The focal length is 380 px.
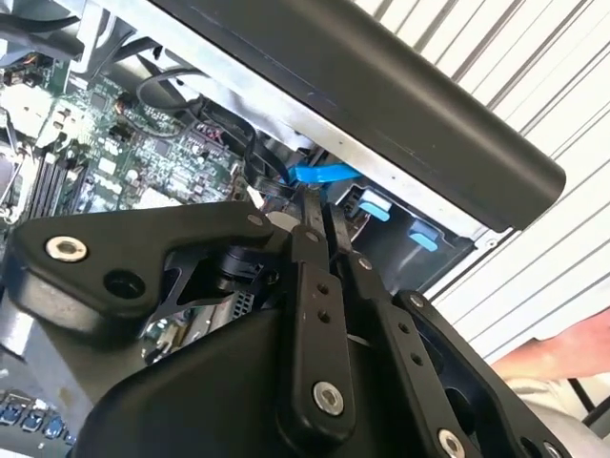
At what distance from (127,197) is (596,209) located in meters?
0.44

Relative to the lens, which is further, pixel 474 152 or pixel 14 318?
pixel 474 152

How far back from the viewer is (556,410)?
0.71 meters

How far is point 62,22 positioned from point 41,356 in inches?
9.41

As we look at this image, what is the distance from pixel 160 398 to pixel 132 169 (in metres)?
0.32

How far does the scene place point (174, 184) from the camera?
34.6 centimetres

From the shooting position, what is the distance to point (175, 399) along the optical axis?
0.06m

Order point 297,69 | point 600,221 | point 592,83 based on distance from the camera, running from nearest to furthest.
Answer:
point 297,69
point 592,83
point 600,221

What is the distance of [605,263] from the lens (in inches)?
15.17

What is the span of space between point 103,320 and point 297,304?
39 mm

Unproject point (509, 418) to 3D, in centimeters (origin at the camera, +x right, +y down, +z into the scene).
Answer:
(4.6, 4.2, 8.3)

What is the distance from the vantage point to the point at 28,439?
34.9 cm

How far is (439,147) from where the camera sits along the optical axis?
155 mm

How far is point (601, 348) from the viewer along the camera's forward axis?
0.53 metres

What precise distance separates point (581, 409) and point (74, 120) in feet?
3.57

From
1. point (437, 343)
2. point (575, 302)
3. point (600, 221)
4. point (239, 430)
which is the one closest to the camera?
point (239, 430)

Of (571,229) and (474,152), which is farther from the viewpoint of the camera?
(571,229)

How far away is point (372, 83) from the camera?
0.471 feet

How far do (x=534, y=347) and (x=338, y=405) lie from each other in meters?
0.64

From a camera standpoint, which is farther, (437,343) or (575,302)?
(575,302)

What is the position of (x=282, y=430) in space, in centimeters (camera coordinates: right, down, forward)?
(-0.4, 3.4, 6.3)

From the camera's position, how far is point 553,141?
31.4 centimetres

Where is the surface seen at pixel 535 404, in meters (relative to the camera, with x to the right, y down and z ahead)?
(0.437, 0.333, 0.704)
